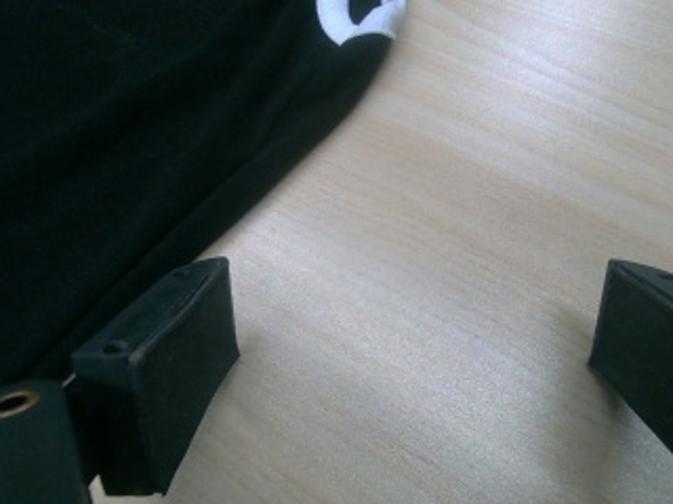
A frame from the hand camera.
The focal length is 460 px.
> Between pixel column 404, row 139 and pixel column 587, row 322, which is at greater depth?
pixel column 404, row 139
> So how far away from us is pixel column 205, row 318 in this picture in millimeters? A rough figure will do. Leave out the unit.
79
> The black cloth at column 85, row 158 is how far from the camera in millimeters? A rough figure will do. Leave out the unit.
142
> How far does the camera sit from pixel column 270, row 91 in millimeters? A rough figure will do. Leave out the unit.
150
